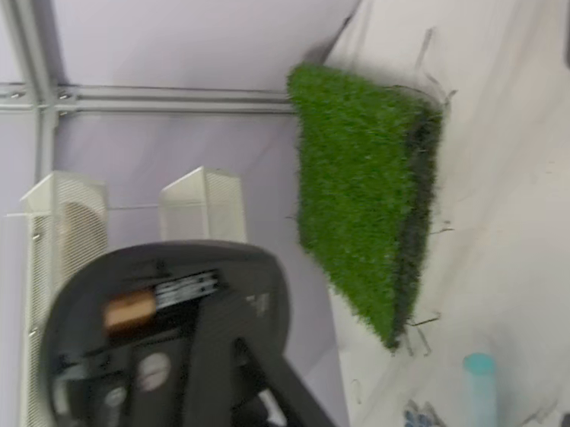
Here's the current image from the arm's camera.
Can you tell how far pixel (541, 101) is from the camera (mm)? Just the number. 349
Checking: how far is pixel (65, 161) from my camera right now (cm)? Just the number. 77.8
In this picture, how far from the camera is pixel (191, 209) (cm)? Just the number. 69.3
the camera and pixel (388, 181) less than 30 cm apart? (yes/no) No
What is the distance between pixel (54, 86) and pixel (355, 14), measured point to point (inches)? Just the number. 17.4
